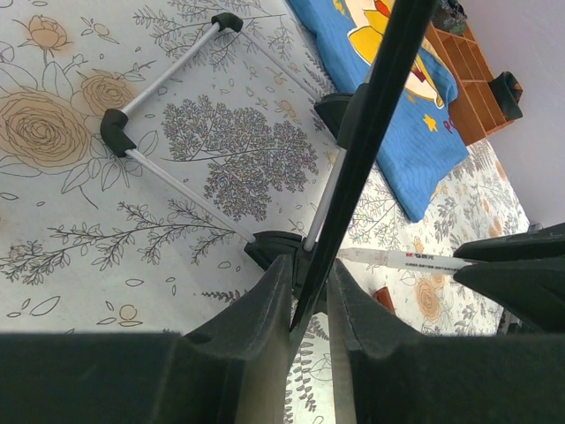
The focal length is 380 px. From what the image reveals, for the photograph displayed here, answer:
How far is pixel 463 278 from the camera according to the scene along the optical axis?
194 millimetres

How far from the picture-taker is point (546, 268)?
17.0 centimetres

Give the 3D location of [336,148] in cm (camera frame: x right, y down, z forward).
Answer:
(4.9, -5.7, 34.0)

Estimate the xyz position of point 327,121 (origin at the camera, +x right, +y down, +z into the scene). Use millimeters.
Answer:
(41, -80, 336)

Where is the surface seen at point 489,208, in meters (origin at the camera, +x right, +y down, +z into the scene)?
(0.326, -0.006, 0.570)

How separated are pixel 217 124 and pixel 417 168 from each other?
0.23 metres

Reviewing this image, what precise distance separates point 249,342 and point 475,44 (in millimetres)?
798

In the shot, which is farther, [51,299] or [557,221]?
[557,221]

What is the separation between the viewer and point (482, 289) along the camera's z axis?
193 mm

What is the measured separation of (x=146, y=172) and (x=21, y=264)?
0.07 metres

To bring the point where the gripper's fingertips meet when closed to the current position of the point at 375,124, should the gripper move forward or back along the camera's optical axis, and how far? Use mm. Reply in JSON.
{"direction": "back", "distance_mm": 67}

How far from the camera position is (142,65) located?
233 millimetres

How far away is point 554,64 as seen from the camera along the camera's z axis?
2.161 ft

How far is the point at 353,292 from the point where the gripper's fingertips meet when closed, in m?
0.05

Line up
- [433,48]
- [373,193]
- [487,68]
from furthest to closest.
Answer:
[487,68] > [433,48] > [373,193]

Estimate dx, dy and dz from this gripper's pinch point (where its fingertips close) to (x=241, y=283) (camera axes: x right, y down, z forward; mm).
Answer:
(-35, 21, 75)

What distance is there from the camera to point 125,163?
0.20m

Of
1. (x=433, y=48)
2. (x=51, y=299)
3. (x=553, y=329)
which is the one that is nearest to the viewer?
(x=51, y=299)

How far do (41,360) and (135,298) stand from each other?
0.524ft

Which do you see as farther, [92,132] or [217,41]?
[217,41]

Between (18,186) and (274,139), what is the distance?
166 mm

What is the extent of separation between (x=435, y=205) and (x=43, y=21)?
1.295ft

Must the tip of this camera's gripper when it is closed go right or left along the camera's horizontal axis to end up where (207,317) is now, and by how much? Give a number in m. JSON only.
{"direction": "left", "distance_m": 0.050}

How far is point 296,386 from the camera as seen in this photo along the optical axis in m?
0.22

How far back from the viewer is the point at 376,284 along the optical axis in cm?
30.8

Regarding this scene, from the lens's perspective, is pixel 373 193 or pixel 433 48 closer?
pixel 373 193

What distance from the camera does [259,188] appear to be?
260 mm
